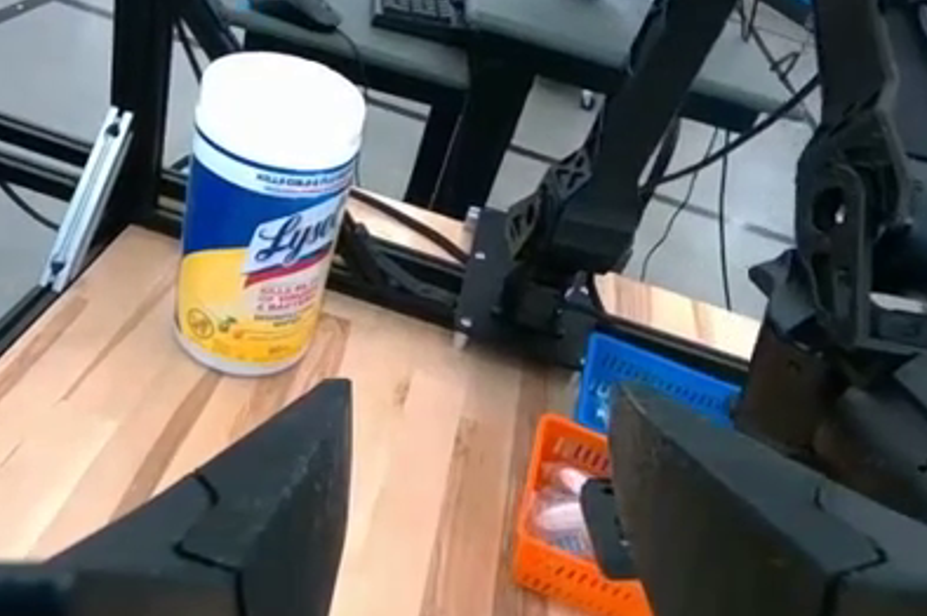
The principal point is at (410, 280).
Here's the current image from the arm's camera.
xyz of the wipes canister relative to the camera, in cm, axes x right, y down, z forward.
(-7.7, -10.1, 45.9)
